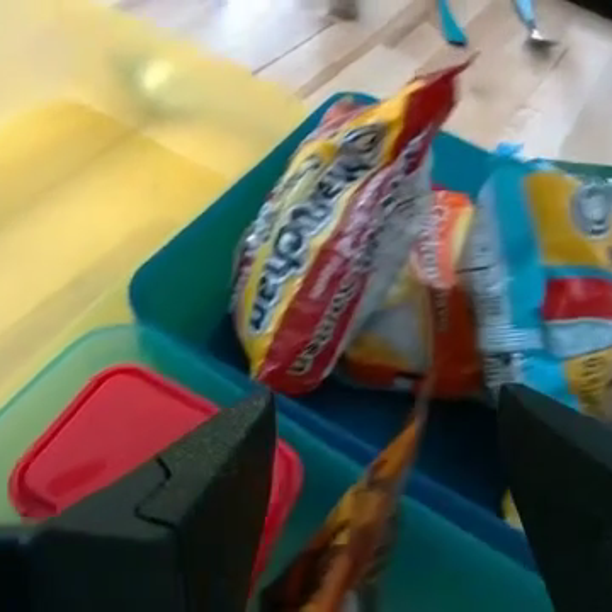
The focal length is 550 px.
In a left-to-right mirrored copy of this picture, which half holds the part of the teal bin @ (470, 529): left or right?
left
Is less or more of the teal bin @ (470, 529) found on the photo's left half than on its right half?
less
